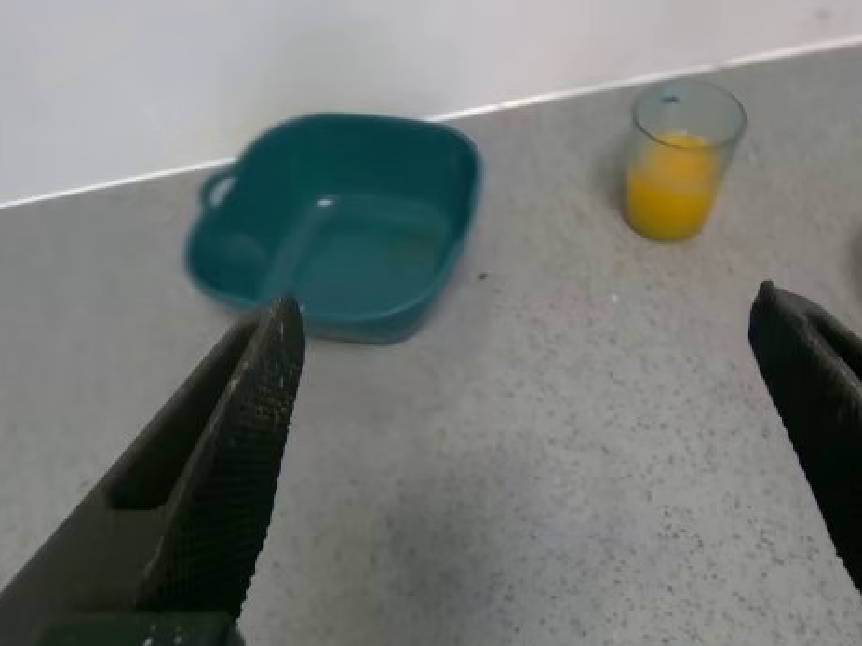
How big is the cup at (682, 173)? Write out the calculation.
True span ≈ 12.8 cm
Endpoints: (675, 240), (693, 81)
Span in the image = √((693 - 675)² + (240 - 81)²) = 160 px
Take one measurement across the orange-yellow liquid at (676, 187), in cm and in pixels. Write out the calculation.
True span ≈ 7.1 cm
Endpoints: (626, 187), (717, 187)
Span in the image = 717 - 626 = 91 px
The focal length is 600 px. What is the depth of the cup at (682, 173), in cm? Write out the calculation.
Distance from the camera = focal length · true span / span in the image = 600 · 12.8 / 160 = 48.0 cm
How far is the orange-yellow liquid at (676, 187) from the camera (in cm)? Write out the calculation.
Distance from the camera = focal length · true span / span in the image = 600 · 7.1 / 91 = 46.8 cm
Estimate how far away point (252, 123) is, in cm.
61.2
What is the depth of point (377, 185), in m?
0.56
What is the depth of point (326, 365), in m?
0.48
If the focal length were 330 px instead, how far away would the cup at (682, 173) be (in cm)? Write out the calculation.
Distance from the camera = focal length · true span / span in the image = 330 · 12.8 / 160 = 26.4 cm
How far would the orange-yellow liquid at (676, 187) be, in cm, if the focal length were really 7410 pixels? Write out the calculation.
Distance from the camera = focal length · true span / span in the image = 7410 · 7.1 / 91 = 578.1 cm
